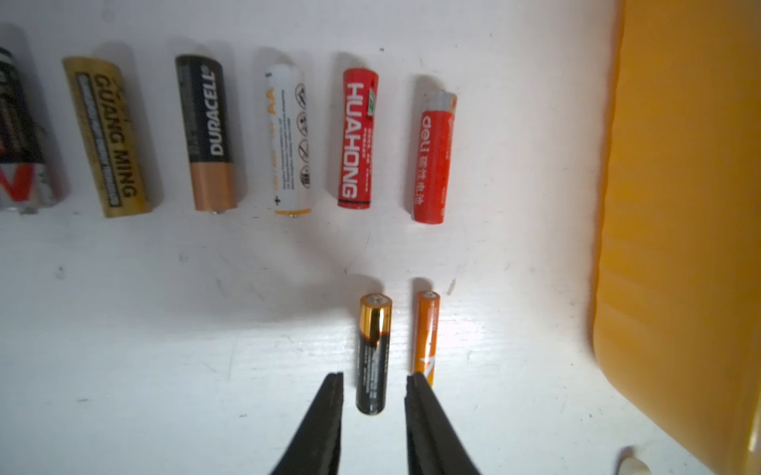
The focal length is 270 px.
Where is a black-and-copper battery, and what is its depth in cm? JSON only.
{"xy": [373, 353], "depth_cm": 11.3}
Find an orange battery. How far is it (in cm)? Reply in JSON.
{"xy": [427, 333], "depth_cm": 11.9}
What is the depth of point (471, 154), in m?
0.117
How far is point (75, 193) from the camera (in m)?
0.097
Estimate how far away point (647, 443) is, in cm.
16.6
